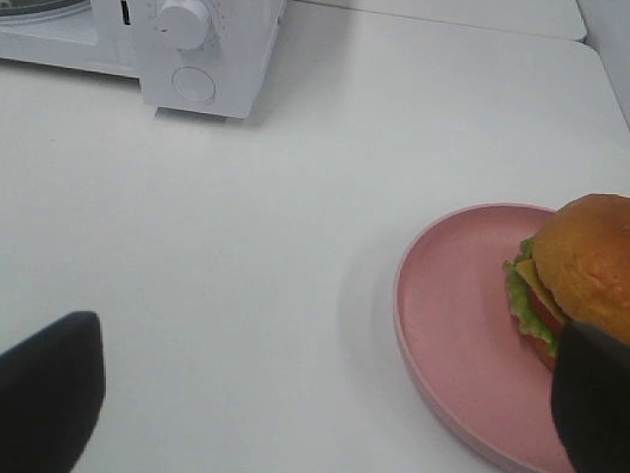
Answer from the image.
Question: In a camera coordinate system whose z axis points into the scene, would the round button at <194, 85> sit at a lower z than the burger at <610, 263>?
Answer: no

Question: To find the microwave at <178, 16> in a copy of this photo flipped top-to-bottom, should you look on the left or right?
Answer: left

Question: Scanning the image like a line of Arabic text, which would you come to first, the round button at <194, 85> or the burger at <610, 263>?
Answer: the burger

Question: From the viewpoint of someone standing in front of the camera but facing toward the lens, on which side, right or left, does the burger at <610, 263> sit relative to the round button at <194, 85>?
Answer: left

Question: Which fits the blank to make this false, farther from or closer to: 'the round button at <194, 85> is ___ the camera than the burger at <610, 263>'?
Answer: closer to

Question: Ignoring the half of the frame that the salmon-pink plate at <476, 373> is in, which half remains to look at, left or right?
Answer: left

